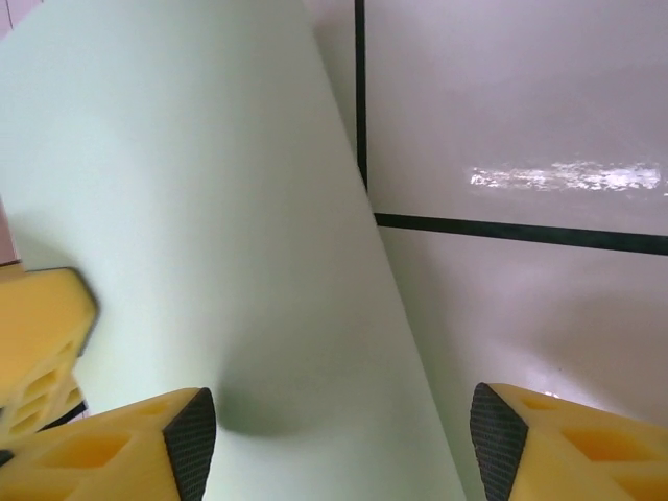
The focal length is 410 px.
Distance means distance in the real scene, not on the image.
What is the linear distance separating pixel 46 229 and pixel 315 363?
0.084 m

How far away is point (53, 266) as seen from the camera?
118mm

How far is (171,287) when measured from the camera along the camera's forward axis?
0.106m

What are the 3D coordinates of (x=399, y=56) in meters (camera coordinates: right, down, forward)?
(0.018, -0.055, 0.114)

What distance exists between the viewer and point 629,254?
0.086 metres

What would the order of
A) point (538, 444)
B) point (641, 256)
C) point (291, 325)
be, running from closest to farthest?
point (538, 444) → point (641, 256) → point (291, 325)

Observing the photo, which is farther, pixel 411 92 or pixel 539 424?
pixel 411 92

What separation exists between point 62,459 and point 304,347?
0.182 ft

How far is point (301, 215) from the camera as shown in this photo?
0.105 m

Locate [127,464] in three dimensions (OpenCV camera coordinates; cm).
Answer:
(-3.0, 3.1, 6.0)

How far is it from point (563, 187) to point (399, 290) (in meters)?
0.055

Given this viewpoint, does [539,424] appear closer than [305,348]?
Yes

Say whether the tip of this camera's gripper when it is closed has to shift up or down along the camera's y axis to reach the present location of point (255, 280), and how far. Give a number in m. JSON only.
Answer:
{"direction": "up", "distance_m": 0.028}

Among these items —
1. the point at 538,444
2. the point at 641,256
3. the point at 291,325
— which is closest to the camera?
the point at 538,444

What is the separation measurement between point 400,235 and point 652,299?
63 millimetres

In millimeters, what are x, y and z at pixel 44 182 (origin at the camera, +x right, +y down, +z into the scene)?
(-78, -20, 110)

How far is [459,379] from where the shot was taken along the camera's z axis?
119 millimetres

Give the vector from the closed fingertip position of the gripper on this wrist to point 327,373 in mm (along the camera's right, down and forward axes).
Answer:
(-4, -3, 15)

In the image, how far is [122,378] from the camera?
0.389 ft

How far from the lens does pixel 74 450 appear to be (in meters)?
0.069

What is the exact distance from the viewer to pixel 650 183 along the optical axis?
3.20 inches

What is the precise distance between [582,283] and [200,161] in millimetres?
94

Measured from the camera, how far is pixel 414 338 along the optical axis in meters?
0.128

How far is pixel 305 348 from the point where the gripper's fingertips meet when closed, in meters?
0.020

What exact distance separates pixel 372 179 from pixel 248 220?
45 millimetres

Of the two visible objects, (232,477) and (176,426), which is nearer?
(176,426)

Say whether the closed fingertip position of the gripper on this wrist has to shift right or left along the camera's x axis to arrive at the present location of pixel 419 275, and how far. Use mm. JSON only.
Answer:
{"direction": "right", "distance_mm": 23}
